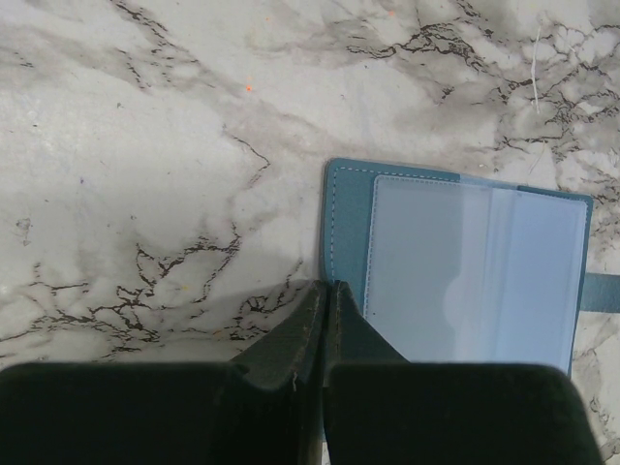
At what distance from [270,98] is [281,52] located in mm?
15

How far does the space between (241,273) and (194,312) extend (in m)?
0.019

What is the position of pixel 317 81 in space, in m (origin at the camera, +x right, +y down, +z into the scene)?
(0.003, -0.052, 0.145)

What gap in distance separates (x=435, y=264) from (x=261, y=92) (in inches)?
3.89

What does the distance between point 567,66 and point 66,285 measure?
9.20 inches

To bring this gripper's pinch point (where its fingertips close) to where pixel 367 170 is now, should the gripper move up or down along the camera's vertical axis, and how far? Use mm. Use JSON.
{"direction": "up", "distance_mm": 44}

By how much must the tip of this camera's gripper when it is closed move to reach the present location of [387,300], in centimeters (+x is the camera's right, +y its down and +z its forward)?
(2.4, 0.7, 1.8)

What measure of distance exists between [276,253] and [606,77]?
209 mm

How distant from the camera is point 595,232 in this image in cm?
22.5

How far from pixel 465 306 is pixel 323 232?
0.082 metres

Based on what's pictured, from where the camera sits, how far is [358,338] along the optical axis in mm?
90

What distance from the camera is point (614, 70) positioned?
21.8 centimetres

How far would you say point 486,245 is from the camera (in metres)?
0.188

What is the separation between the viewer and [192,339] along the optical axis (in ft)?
0.448

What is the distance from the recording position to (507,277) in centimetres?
19.6

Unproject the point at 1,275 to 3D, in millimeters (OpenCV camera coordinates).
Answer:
(-79, 11, 115)

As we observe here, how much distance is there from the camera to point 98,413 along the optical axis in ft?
0.108

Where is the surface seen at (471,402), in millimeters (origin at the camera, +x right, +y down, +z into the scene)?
(12, 13, 31)

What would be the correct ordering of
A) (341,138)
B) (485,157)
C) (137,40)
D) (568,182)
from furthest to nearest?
(568,182) > (485,157) > (341,138) > (137,40)

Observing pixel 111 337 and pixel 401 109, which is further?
pixel 401 109

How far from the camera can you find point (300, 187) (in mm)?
147

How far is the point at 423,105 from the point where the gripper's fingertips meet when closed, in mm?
83

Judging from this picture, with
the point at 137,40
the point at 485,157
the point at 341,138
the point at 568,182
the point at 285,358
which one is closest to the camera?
the point at 285,358

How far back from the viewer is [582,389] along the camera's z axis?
0.773 feet

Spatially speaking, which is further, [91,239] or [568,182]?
[568,182]

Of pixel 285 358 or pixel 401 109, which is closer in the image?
pixel 285 358

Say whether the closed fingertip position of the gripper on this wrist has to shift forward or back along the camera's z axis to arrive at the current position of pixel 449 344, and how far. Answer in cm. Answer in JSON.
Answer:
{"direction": "forward", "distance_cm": 3.5}
